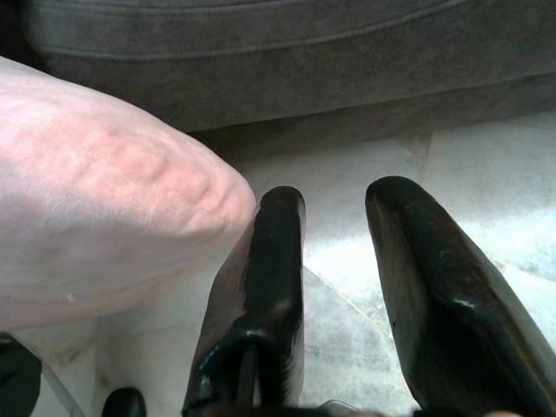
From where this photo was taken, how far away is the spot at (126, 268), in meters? 0.173m.
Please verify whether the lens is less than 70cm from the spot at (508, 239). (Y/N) Y.
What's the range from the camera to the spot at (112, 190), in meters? 0.156m.
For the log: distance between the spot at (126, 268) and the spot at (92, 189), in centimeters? 4.5cm.
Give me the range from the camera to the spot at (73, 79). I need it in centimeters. 33.9cm.
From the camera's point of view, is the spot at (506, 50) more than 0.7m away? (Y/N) N.
